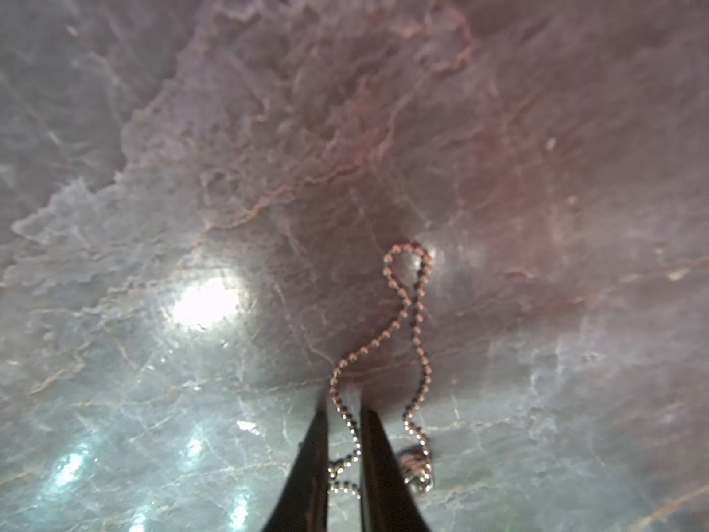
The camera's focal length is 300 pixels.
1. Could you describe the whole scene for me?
A thin beaded metal chain lies in a loose loop on a polished, marble-like stone surface with pale and rusty veins. Two dark, pointed gripper fingers reach in from the bottom edge. Bright lights reflect off the glossy surface on the left, and the stone has a reddish tint toward the top.
2. Tell me how far into the scene the gray table at (107, 138) sits, measured from the camera. A rough figure will do. Spell it out.
Five centimetres.
3. Distance between the gray table at (107, 138) and the spot at pixel (49, 389) please
A rough figure will do. Spell it out.
Seven centimetres.
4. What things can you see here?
I can see a beaded metal chain, two dark gripper fingers and a veined stone surface.
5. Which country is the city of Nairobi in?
Kenya
